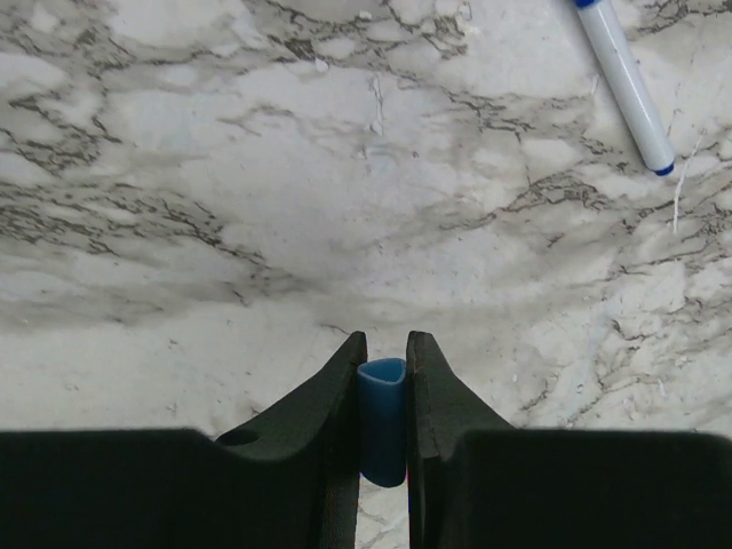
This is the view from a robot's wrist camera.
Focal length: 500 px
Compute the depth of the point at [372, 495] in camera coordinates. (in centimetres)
About 22.9 cm
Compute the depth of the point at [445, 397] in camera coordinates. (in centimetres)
About 9.2 cm
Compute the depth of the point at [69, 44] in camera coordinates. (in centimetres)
About 12.4 cm
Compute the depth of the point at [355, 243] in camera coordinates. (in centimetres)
About 16.5 cm
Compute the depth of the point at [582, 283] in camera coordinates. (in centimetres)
About 19.8 cm
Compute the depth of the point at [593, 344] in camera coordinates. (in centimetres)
About 21.7 cm
